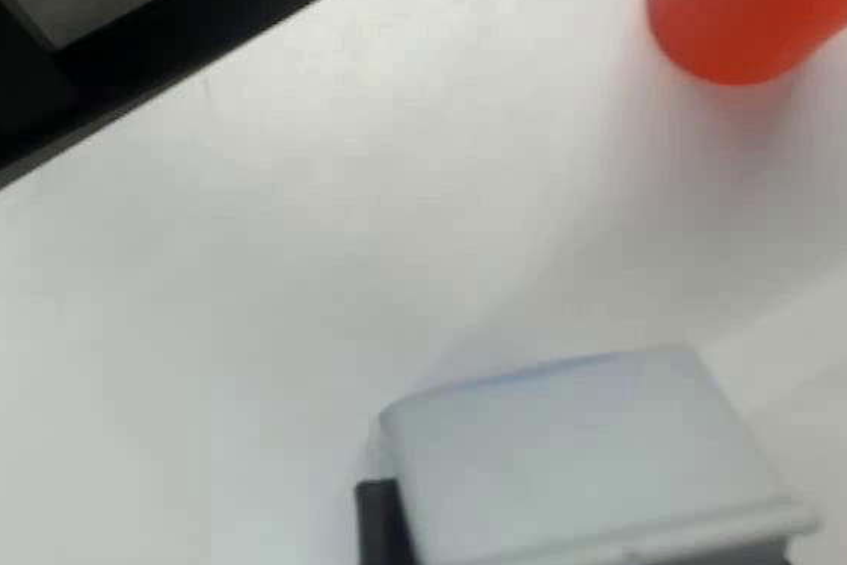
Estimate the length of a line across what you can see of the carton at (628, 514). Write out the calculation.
Real size: about 4.5 cm
Edge pixels: (417, 563), (782, 480)
Size in the image = sqrt((782 - 417)^2 + (563 - 480)^2) = 374 px
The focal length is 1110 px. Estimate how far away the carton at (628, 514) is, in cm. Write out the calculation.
Distance = focal length * real size / size in the image = 1110 * 4.5 / 374 = 13.4 cm
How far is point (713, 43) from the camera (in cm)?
20.0
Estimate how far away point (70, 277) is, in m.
0.22
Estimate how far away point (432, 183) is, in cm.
22.0
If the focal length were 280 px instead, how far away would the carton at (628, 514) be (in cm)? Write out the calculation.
Distance = focal length * real size / size in the image = 280 * 4.5 / 374 = 3.4 cm
